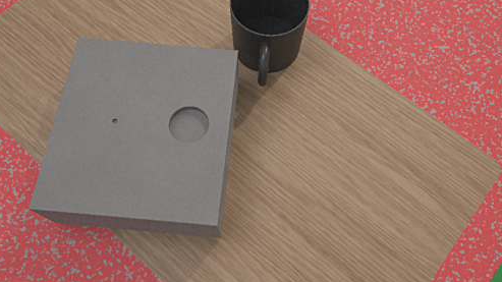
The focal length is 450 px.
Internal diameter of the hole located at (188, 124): 0.039 metres
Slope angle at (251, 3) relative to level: 88 deg
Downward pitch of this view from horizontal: 68 deg
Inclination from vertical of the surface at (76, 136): 90 deg
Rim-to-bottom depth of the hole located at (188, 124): 0.008 metres
